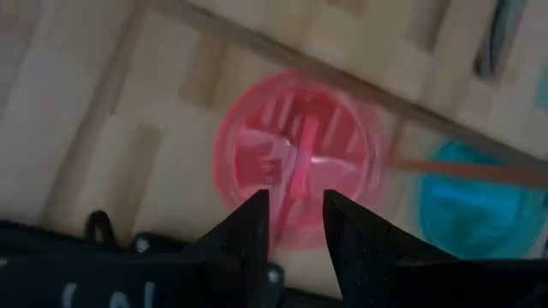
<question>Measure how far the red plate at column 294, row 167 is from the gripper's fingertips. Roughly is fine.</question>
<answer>14 centimeters</answer>
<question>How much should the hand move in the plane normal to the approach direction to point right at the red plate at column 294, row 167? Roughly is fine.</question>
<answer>right by 1 centimeter, down by 4 centimeters</answer>
